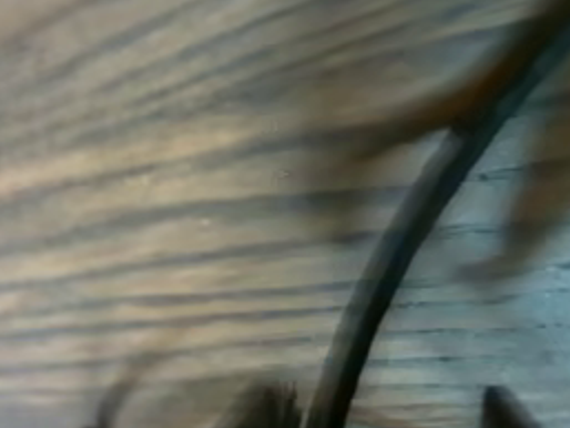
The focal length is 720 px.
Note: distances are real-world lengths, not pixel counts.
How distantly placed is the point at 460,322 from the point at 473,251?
15 mm

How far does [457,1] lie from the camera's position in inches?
3.05

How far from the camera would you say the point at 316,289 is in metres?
0.116

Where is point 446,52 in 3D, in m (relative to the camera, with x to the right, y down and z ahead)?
(0.019, -0.019, 0.082)

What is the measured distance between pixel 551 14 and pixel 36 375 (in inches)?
5.04

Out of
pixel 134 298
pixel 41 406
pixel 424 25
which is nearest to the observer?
pixel 424 25

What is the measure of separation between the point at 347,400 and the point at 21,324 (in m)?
0.065

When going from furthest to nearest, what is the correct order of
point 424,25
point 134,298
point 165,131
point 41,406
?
point 41,406 → point 134,298 → point 165,131 → point 424,25

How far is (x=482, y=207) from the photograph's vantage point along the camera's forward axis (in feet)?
0.312

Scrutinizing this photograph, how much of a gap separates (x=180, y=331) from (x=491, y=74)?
0.077m

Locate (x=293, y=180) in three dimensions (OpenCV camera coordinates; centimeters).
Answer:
(0.2, -0.5, 10.3)

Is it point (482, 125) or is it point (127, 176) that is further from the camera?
point (127, 176)

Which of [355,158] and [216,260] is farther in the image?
[216,260]

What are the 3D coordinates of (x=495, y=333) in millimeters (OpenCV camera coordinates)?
(33, 19, 110)

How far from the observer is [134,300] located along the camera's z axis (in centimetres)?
13.3

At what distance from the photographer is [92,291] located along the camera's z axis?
13.5 cm

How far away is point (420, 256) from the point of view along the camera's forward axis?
10.4 centimetres

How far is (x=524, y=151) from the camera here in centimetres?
8.7

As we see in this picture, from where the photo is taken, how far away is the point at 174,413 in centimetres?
15.3

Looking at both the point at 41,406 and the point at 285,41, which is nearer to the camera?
the point at 285,41

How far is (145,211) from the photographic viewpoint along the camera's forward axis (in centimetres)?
11.7

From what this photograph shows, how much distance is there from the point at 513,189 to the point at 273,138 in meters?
0.033
